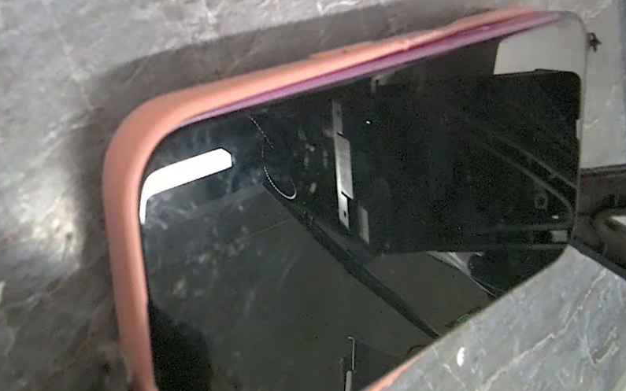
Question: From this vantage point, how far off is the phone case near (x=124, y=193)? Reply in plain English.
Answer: Around 3.1 inches.

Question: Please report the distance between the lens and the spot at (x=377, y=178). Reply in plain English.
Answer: Roughly 4.8 inches.

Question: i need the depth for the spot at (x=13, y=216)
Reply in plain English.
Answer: Somewhere near 3.0 inches.

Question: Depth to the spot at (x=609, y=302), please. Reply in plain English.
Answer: Estimated at 11.3 inches.

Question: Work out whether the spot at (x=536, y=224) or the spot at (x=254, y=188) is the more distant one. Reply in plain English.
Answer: Farther: the spot at (x=536, y=224)

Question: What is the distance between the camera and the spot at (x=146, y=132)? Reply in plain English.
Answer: About 3.1 inches from the camera.

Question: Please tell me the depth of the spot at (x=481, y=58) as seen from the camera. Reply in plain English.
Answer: Close to 5.5 inches.

